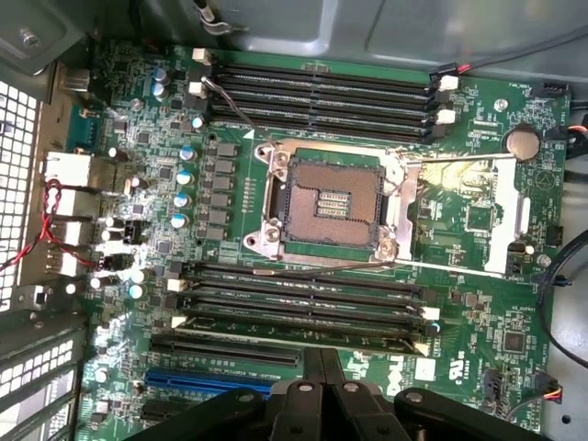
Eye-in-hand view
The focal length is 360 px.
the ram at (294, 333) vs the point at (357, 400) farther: The ram at (294, 333).
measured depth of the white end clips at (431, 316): 8 in.
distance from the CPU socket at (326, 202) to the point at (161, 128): 5 in.
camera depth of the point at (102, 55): 9 in.
